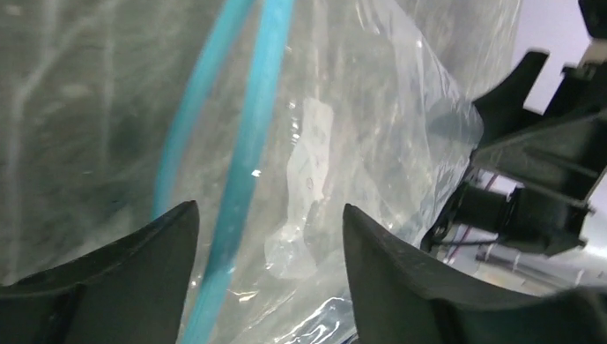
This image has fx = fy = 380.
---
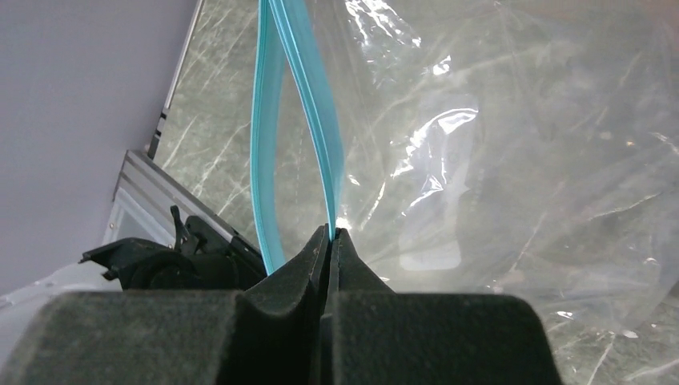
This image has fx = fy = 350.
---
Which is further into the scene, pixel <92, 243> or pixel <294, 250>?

pixel <92, 243>

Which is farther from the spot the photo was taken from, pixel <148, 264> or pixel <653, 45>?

pixel <148, 264>

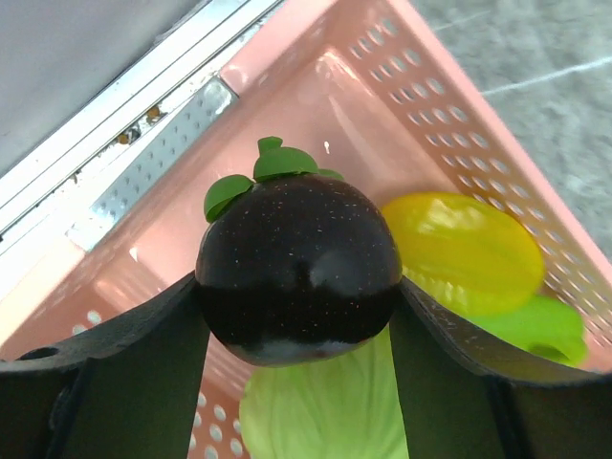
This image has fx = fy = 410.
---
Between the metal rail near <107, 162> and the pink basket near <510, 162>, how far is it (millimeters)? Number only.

216

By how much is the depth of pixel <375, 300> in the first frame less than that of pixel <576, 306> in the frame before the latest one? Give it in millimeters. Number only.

161

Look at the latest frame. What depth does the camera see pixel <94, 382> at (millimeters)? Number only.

68

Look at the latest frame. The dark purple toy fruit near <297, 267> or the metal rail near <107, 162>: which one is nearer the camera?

dark purple toy fruit

